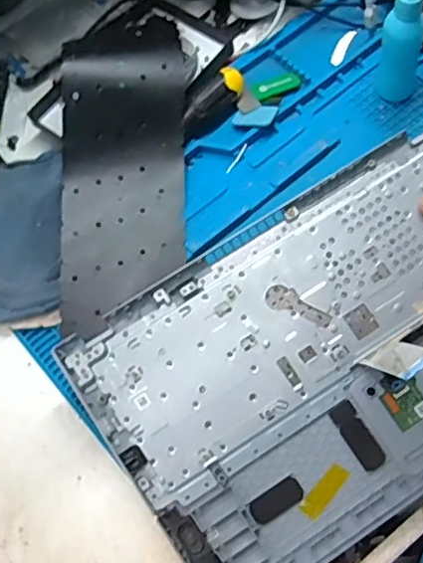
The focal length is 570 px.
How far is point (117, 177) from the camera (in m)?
0.44
